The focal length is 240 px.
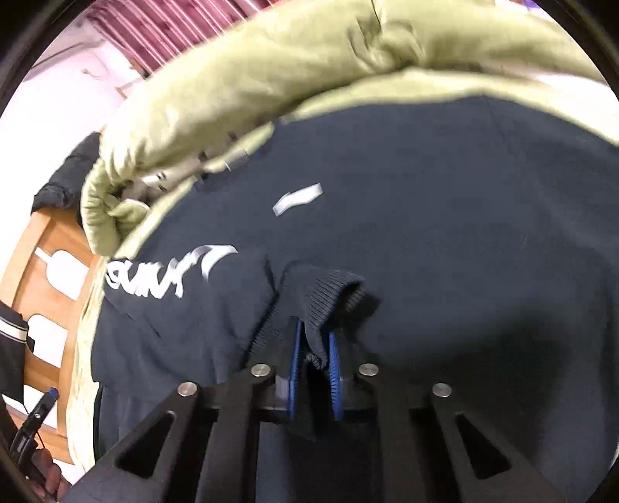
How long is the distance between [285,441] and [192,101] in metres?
0.449

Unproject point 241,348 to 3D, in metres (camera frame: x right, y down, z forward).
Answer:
(-0.048, 0.055, 0.143)

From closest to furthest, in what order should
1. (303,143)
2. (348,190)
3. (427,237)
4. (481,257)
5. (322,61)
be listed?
(481,257) < (427,237) < (348,190) < (303,143) < (322,61)

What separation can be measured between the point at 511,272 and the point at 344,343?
8.7 centimetres

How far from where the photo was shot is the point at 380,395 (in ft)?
0.216

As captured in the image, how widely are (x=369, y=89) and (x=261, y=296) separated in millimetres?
309

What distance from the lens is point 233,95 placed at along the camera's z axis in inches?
11.30

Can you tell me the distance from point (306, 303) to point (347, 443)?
77mm

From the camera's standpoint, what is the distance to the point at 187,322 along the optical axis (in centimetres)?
18.1

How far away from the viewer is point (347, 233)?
14.7 centimetres

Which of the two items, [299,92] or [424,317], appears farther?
[299,92]

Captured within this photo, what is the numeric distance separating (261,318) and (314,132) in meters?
0.207

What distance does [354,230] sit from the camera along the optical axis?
0.478 feet

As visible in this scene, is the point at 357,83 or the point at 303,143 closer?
the point at 303,143

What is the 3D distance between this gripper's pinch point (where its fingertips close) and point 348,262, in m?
0.042

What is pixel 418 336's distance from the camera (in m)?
0.098

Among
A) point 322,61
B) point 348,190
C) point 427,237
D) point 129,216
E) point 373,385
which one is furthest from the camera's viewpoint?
point 129,216

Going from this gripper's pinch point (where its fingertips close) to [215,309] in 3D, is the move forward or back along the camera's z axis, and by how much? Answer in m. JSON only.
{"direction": "forward", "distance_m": 0.033}

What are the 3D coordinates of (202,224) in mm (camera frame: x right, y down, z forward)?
(-133, -47, 260)

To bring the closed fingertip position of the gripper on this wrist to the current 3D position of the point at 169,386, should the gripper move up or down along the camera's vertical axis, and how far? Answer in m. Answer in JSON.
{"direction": "down", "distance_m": 0.068}

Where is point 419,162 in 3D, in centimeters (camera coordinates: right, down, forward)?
(7.3, -7.1, 14.5)

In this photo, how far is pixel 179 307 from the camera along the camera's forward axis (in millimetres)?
195

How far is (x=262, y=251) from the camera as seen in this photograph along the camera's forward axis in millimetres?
169

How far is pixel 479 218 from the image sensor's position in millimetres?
105

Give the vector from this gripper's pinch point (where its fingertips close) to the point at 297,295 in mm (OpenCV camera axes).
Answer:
(-10, -19, 3)

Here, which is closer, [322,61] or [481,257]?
[481,257]

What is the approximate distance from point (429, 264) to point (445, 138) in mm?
108
